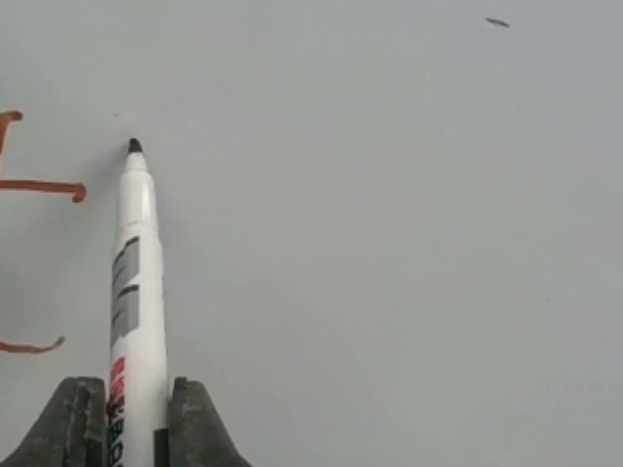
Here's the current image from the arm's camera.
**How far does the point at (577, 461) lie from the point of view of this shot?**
11.5 inches.

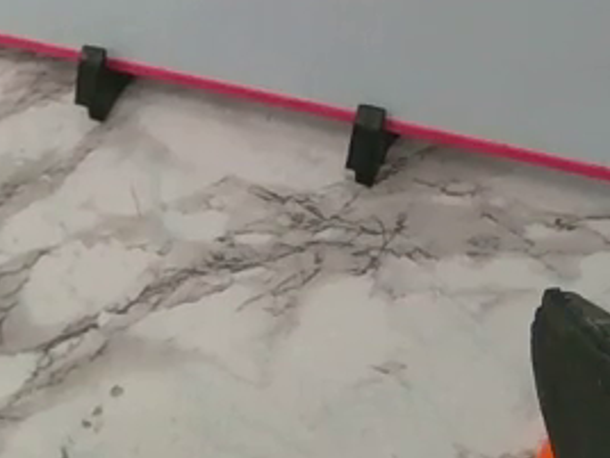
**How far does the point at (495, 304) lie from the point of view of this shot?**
17.2 inches.

